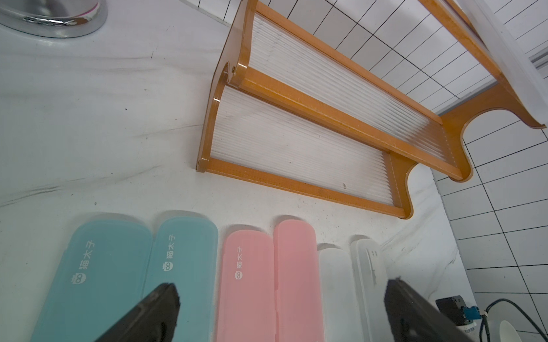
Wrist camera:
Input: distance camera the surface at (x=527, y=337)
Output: Approximately 22.0 in
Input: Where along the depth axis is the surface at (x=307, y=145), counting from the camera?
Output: Approximately 18.2 in
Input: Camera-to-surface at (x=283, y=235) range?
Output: Approximately 13.9 in
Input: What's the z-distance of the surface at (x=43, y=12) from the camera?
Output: Approximately 11.0 in
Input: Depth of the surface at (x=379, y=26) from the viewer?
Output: Approximately 21.0 in
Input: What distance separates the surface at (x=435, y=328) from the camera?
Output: Approximately 2.6 in
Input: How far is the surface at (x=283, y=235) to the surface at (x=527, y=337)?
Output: Approximately 28.0 in
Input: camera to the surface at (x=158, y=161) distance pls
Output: Approximately 12.0 in
